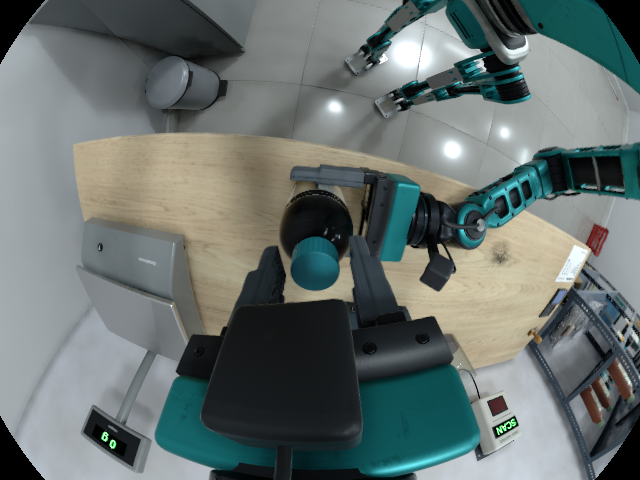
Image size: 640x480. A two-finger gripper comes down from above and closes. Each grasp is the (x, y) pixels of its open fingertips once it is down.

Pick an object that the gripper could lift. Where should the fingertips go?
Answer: [[407, 279], [453, 244]]

